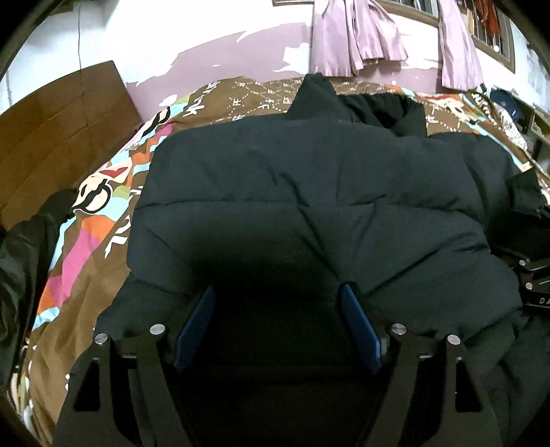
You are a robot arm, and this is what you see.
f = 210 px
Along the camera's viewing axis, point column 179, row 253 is 0.12 m out.
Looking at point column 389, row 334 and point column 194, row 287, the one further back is point column 194, row 287.
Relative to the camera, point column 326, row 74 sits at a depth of 0.75 m.
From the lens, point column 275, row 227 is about 0.11 m away.
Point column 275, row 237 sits 0.11 m from the camera.
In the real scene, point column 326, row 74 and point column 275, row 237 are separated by 0.99 m, point to point.
